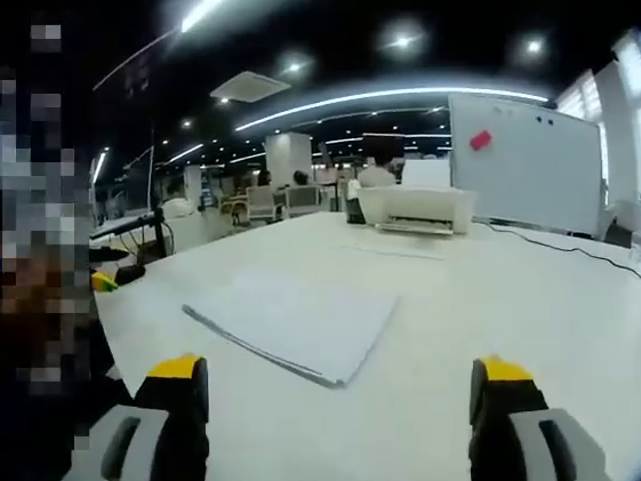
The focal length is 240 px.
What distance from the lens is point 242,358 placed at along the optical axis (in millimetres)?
234

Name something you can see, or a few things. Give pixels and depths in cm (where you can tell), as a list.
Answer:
- bench (521, 309): 25.5 cm
- cable (578, 251)

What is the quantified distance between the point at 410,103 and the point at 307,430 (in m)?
5.215

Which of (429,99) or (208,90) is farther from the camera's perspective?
(429,99)

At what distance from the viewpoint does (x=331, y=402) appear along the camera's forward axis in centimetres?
17.2

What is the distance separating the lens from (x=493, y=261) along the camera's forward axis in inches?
17.83

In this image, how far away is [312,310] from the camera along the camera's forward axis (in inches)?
13.04

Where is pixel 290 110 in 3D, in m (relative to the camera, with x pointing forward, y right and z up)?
(4.203, -0.618, 2.552)

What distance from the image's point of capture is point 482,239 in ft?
2.103

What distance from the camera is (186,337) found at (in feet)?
0.876

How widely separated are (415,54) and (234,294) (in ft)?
11.531

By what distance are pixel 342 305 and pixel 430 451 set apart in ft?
0.796

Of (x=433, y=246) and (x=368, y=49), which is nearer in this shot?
(x=433, y=246)

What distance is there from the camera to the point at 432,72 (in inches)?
105.90

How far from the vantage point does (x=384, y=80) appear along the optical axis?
310.9 cm

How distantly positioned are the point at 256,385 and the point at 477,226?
0.961m

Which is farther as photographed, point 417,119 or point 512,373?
point 417,119

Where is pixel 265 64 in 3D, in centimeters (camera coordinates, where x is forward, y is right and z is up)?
(248.4, -76.4, 231.5)
